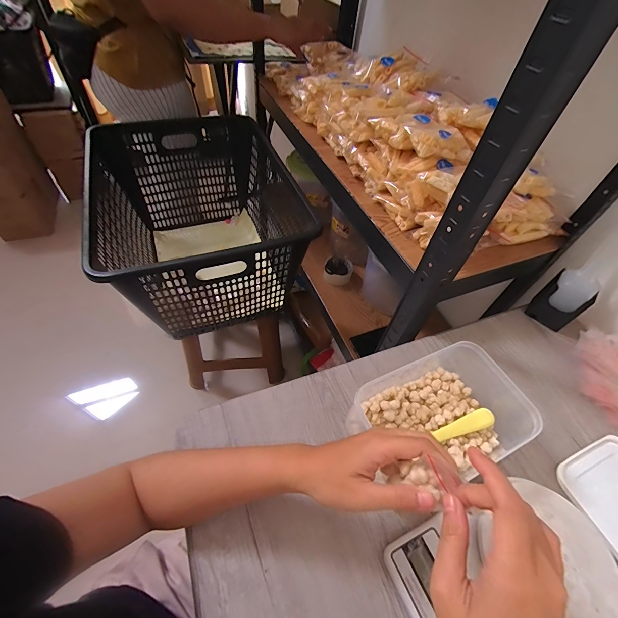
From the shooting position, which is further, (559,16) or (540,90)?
(540,90)

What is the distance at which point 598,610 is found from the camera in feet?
0.966

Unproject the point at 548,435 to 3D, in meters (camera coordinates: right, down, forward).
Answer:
(0.334, 0.177, 0.430)

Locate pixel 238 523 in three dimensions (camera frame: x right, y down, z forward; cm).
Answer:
(-7.7, 23.4, 33.6)

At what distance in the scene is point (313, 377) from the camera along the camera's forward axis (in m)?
0.448

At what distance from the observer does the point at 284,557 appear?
12.73 inches

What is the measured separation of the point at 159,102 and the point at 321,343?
3.321 ft

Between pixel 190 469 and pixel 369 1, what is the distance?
1.288 meters

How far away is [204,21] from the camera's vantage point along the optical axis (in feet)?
3.640

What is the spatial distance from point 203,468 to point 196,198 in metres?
0.985

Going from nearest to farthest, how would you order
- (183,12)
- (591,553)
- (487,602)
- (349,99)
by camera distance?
1. (487,602)
2. (591,553)
3. (349,99)
4. (183,12)

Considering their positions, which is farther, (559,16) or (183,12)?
(183,12)

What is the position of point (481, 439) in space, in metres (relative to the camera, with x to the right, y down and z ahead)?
(0.219, 0.165, 0.391)

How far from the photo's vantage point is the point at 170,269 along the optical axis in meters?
0.542

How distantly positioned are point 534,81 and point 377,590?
1.631ft

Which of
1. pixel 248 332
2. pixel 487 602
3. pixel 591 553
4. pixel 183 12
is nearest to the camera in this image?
pixel 487 602

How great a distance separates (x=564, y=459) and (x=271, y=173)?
3.306 ft

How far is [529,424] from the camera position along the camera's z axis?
35.1cm

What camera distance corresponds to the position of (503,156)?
30.5 centimetres

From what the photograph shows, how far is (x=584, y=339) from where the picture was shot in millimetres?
488

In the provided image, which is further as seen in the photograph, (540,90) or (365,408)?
(365,408)

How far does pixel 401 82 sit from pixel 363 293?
52.2cm

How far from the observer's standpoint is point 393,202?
1.797ft
